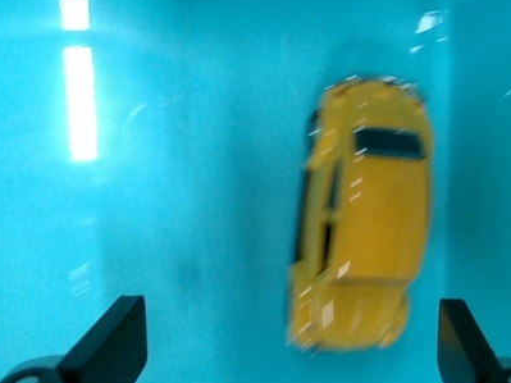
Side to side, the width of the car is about 5 cm.
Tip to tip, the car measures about 10 cm.
